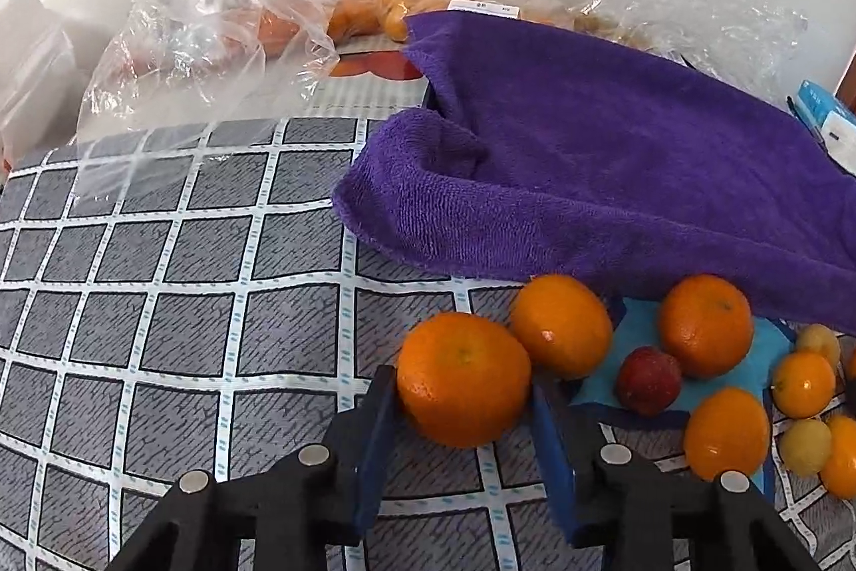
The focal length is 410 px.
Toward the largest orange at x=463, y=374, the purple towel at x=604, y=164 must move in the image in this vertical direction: down.
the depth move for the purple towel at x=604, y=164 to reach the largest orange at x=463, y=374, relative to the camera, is closer
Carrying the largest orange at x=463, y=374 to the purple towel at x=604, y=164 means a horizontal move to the right in the frame.
